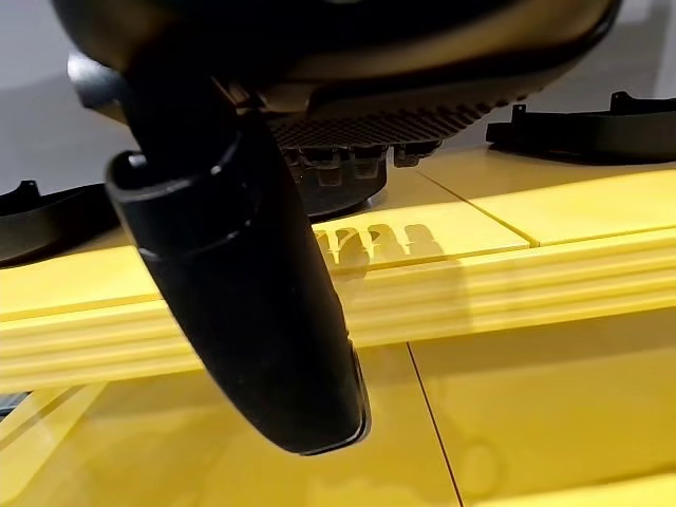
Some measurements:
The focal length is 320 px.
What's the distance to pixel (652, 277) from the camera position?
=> It's about 6.4 inches away.
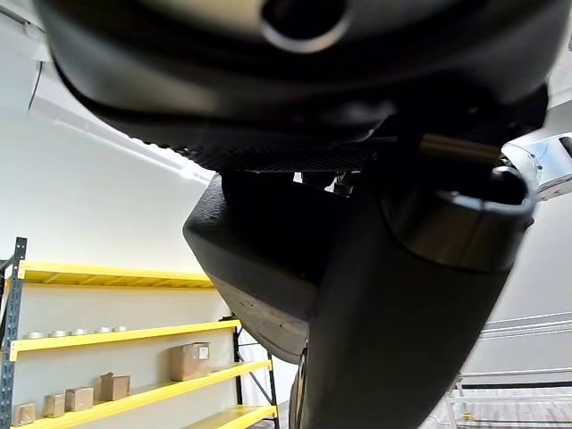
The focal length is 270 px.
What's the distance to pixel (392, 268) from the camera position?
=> It's about 3.0 inches away.
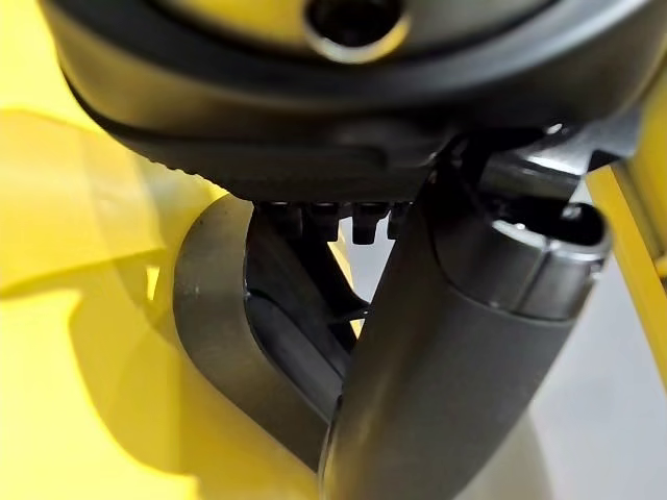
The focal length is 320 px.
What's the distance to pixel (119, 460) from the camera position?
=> It's about 3.6 inches away.
